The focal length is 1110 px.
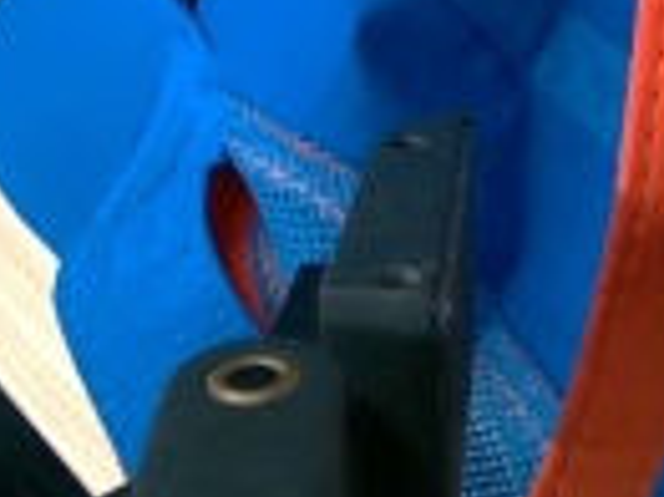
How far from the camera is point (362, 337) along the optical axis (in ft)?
0.242

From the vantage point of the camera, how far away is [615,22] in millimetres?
163

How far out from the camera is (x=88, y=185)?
0.247 m

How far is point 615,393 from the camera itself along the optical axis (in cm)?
9.8

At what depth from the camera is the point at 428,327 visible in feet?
0.239

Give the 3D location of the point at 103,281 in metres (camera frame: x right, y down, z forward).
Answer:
(-0.036, 0.005, 0.192)

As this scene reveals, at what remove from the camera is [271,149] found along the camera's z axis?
162 mm

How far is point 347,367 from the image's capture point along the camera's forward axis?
7.5 cm

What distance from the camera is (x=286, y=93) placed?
0.161 m

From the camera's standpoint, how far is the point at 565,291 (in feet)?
0.513
